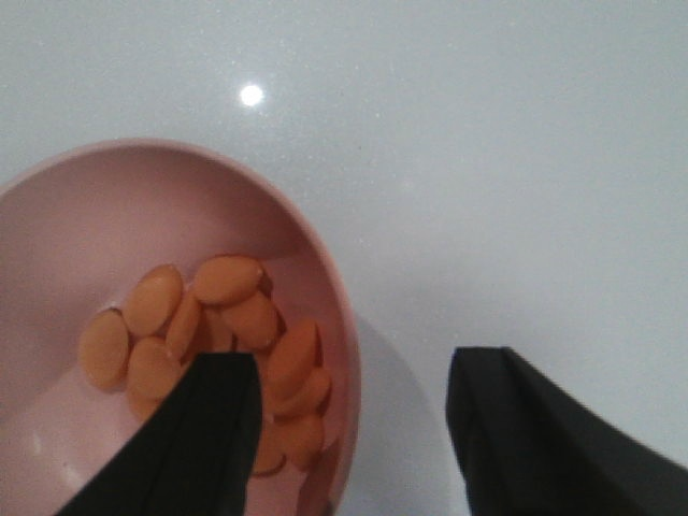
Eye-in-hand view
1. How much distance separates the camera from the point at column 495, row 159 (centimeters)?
Roughly 20.5 cm.
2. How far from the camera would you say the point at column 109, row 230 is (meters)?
Close to 0.185 m.
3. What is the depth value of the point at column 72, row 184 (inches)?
The camera is 6.7 in from the point at column 72, row 184.
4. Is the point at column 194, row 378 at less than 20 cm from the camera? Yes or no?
yes
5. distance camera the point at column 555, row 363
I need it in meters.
The depth is 0.186 m.
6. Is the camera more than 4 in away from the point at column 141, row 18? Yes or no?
yes
